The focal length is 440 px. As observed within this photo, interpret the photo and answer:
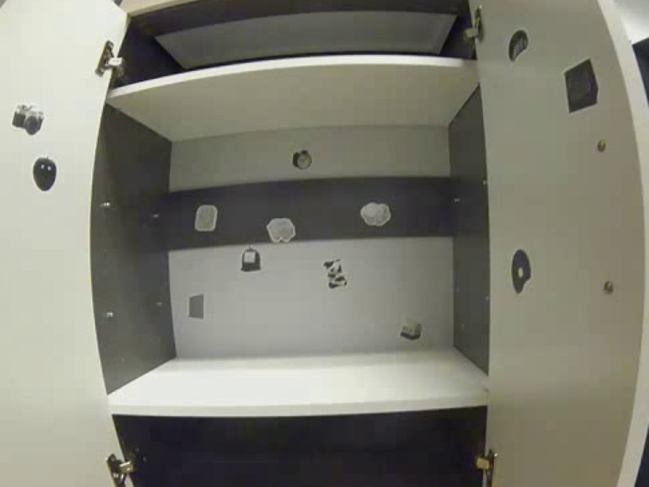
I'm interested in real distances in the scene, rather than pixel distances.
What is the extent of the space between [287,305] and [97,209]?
1.220 ft

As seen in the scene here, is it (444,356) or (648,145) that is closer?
(648,145)

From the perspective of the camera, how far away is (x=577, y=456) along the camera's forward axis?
0.217 m

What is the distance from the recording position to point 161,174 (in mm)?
718

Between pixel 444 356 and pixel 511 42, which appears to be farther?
pixel 444 356

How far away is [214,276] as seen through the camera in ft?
2.424

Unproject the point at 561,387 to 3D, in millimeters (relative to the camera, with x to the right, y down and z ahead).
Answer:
(171, 113, 257)

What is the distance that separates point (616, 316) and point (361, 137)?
0.609 m

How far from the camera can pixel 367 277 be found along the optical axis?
2.353 ft

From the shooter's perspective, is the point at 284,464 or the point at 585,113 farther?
the point at 284,464

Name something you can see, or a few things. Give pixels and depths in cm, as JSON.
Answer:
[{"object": "shoe cabinet", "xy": [303, 384], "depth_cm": 49.8}]

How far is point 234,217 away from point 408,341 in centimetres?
39.3

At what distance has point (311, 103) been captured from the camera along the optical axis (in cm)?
62.5

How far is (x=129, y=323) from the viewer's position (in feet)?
1.861

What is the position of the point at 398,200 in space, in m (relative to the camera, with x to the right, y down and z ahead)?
(0.123, -0.087, 0.724)

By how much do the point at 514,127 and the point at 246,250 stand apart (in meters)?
0.508

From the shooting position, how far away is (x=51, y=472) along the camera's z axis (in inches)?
11.74

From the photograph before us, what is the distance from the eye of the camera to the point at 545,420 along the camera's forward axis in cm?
27.4
